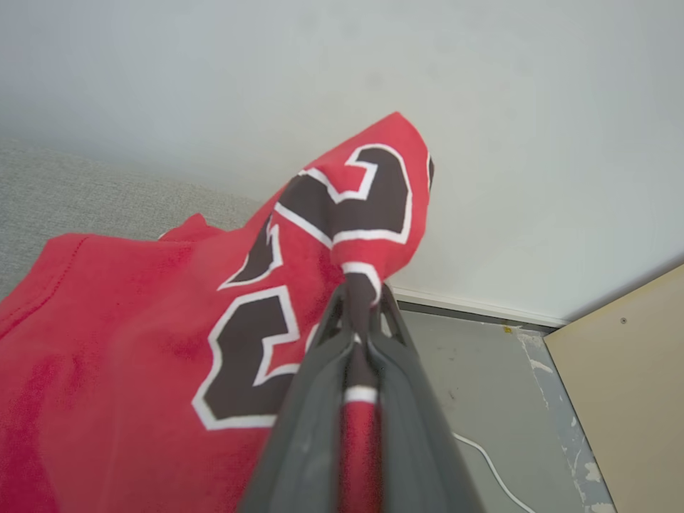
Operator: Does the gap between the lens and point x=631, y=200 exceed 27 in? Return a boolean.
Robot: False
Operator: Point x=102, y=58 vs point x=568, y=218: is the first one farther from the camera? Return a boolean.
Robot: False
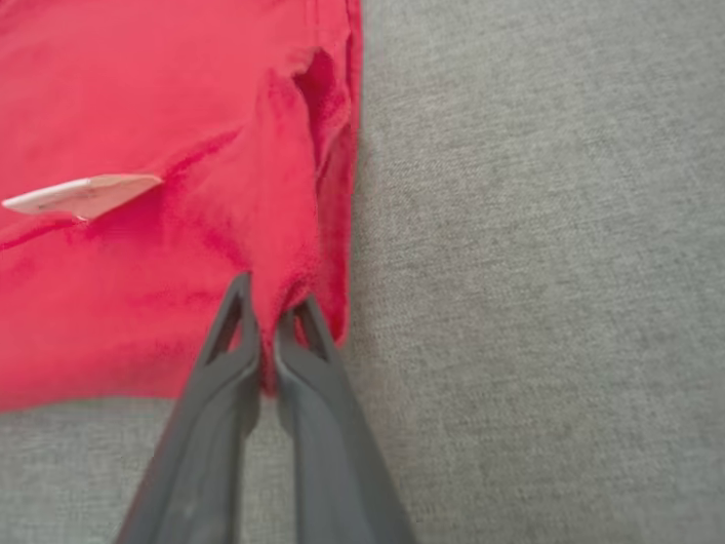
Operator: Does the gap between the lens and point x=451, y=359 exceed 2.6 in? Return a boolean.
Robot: True
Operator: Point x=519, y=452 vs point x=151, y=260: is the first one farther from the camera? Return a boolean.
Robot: False
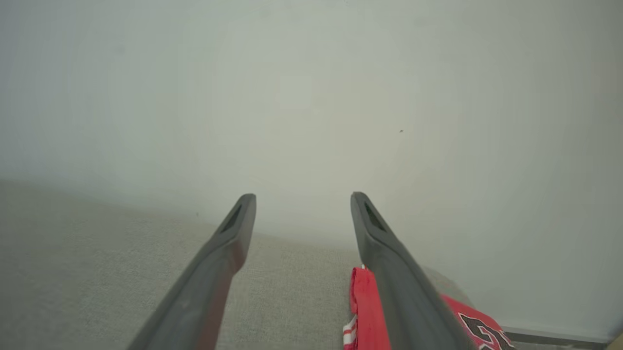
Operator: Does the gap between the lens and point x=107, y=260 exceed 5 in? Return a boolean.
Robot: True
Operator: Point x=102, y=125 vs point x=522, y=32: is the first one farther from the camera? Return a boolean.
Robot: True
